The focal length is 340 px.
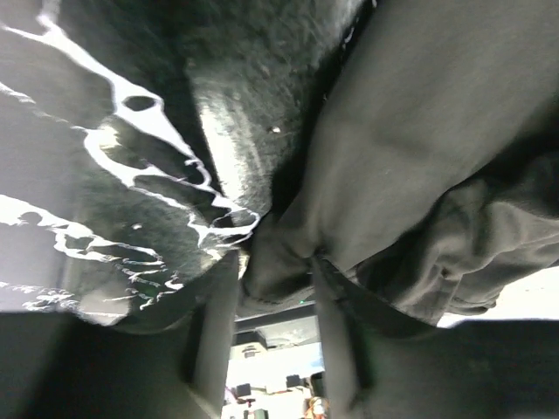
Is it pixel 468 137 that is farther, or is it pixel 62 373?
pixel 468 137

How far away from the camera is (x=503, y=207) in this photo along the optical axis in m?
0.12

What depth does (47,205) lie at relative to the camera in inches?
4.07

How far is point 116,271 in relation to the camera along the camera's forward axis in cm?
15.2

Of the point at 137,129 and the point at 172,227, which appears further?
the point at 172,227

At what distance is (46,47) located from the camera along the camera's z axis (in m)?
0.06

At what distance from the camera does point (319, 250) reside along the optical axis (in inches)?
5.23

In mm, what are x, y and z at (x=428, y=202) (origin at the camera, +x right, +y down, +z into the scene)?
(52, -3, 120)

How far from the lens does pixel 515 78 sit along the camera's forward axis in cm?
8.6

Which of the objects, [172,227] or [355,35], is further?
[172,227]

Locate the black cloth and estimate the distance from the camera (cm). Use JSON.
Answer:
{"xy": [419, 131], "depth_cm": 9.4}

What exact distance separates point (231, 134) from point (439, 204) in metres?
0.08

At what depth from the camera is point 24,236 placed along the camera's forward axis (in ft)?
0.38

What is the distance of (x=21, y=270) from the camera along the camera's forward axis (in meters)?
0.14

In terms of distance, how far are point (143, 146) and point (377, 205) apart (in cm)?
7.5

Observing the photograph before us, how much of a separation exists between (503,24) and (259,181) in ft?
0.24

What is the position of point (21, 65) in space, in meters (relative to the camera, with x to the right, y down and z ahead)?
(-0.051, -0.029, 0.066)

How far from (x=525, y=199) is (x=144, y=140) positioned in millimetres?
119
